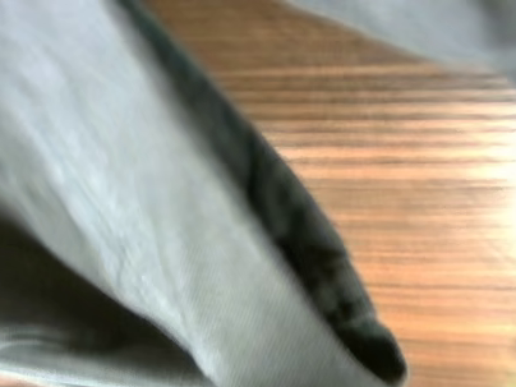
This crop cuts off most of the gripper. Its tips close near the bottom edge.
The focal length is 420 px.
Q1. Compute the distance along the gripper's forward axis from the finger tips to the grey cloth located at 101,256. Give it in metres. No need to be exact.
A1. About 0.07 m.

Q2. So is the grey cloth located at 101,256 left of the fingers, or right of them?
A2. Left.

